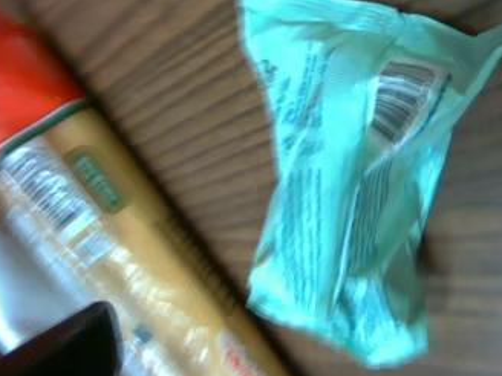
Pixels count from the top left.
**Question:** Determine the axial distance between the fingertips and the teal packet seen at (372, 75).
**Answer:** approximately 6 centimeters

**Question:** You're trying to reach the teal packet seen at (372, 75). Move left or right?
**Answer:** right

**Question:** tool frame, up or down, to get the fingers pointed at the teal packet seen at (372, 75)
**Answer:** up

